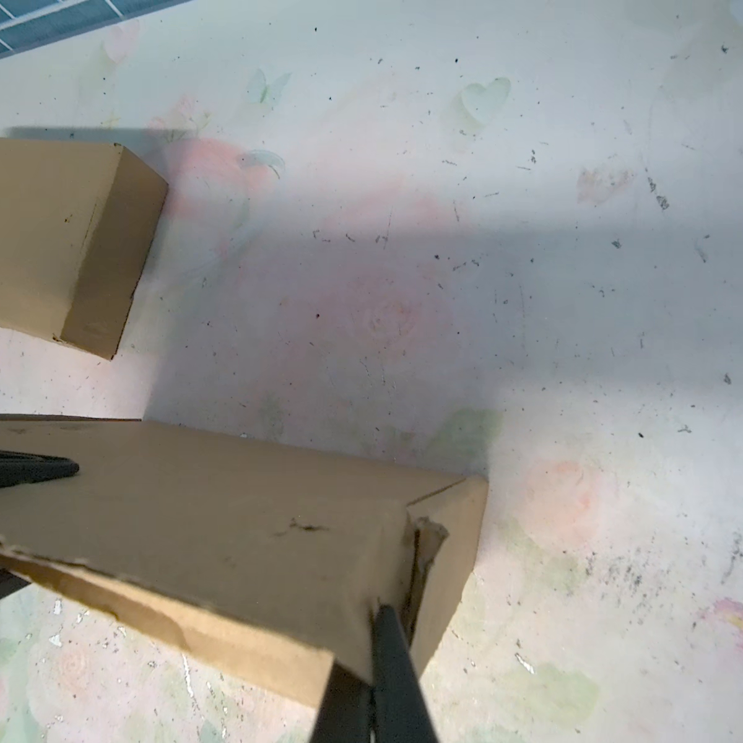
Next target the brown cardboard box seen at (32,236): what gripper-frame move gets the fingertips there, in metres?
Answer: 0.293 m left, 0.034 m up and 0.330 m forward to get there.
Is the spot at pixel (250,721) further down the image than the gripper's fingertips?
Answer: Yes.
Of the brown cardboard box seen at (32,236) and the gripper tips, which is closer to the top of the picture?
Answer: The brown cardboard box seen at (32,236) is closer to the top edge than the gripper tips.
